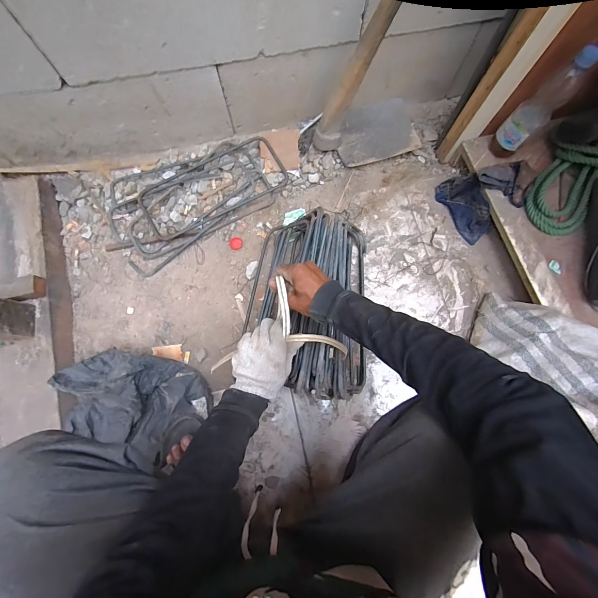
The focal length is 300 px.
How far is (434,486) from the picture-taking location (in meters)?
0.296

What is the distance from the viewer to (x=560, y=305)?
0.618m

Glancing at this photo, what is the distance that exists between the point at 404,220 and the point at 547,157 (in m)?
0.357

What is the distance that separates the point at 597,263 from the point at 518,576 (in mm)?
676

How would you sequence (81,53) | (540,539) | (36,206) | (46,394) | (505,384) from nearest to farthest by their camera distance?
1. (540,539)
2. (505,384)
3. (81,53)
4. (46,394)
5. (36,206)

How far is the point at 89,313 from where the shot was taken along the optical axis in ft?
2.295

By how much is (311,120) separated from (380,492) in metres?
0.819

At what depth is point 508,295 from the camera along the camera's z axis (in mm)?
696

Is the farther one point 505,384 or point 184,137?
point 184,137

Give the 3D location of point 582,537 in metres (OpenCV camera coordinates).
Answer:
(0.170, 0.142, 0.182)

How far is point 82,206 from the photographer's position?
0.728 metres

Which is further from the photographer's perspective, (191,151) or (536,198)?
(191,151)

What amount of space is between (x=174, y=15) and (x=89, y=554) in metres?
0.764

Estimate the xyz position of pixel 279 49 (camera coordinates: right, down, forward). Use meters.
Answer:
(-0.040, -0.517, 0.602)

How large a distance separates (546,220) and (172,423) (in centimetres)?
92.6

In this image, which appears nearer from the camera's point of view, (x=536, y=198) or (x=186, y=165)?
(x=536, y=198)

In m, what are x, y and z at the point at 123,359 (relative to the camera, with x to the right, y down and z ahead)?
(-0.350, 0.120, 0.609)

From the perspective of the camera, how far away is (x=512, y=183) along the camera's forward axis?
25.94 inches

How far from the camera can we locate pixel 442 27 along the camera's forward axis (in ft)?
2.033

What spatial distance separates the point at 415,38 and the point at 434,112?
0.222 metres

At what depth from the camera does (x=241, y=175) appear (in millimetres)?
766

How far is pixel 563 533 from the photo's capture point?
185 mm

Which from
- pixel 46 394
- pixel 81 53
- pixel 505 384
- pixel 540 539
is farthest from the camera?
pixel 46 394
